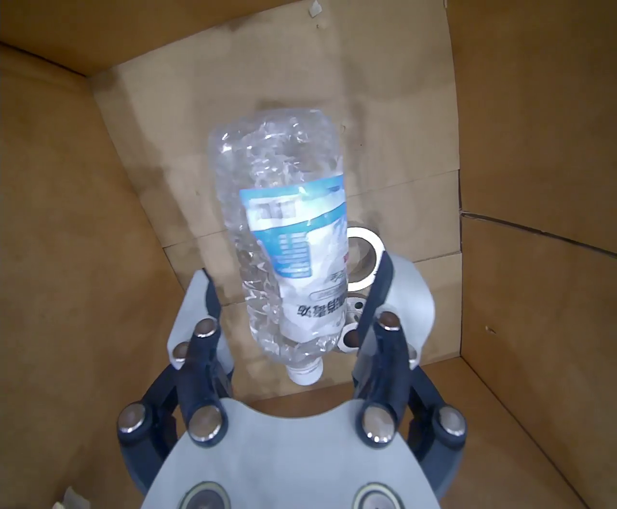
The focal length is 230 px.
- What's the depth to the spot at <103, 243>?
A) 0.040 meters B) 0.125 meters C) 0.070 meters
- B
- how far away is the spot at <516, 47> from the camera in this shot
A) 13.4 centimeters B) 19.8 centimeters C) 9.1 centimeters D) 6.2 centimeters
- C
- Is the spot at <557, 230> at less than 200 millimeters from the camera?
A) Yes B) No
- A
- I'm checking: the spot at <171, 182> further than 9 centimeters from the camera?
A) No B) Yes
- B
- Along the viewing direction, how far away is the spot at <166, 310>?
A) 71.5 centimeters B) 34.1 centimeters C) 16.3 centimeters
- C
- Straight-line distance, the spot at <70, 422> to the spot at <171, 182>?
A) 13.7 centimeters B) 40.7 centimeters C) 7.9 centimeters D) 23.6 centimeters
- A
